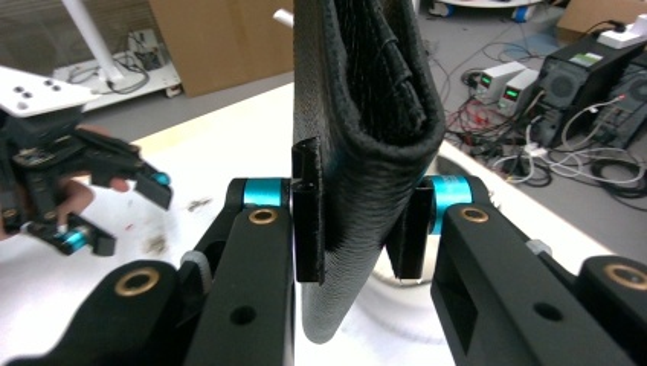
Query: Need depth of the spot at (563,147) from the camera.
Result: roughly 1.39 metres
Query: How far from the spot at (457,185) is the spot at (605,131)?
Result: roughly 1.69 metres
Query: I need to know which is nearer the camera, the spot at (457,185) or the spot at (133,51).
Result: the spot at (457,185)
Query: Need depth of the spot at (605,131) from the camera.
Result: roughly 1.35 metres
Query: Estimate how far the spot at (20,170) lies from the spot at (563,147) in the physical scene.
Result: roughly 1.69 metres
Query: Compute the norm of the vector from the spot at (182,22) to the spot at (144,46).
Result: roughly 0.55 metres
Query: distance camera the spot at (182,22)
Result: roughly 1.62 metres
